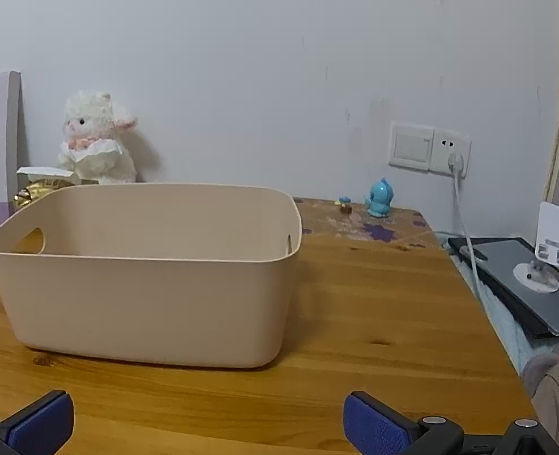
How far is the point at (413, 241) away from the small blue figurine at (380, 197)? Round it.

approx. 0.12 m

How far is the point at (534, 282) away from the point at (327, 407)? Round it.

approx. 0.55 m

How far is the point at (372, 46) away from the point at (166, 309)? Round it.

approx. 0.65 m

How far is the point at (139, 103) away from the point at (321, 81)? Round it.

approx. 0.36 m

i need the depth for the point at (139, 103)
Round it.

approx. 0.80 m

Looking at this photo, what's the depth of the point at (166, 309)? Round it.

approx. 0.33 m

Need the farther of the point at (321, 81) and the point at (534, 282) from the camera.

the point at (321, 81)

